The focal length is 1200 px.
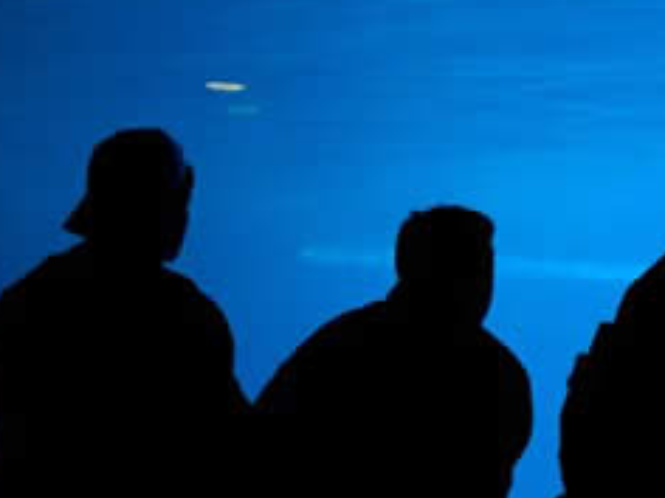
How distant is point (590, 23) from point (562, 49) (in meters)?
0.69

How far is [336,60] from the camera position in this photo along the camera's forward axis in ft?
94.5

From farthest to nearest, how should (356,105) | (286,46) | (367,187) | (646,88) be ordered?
(367,187) → (356,105) → (286,46) → (646,88)

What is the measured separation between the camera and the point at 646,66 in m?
20.9

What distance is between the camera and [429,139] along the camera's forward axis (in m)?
35.2

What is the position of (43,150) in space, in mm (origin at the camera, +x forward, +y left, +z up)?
(57882, 12811, 4320)

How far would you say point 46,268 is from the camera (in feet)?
10.2

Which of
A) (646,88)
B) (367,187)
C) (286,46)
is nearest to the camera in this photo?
(646,88)

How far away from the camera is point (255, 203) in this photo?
56.8m

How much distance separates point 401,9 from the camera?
2135 cm

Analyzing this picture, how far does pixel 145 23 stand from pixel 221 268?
50104mm

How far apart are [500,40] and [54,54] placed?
51.5ft

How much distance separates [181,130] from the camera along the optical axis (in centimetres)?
5238

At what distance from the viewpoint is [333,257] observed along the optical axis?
226ft

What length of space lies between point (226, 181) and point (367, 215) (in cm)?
676

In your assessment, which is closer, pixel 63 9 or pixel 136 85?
pixel 63 9

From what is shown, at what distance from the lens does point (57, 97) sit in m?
44.4

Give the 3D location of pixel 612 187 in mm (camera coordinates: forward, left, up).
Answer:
(39856, -9412, 2143)

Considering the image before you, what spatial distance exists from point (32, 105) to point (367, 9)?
29956mm

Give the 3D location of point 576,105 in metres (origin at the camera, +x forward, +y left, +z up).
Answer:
(24.49, -4.99, 2.96)

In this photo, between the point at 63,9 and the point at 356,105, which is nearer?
the point at 63,9

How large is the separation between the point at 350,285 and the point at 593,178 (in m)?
39.0
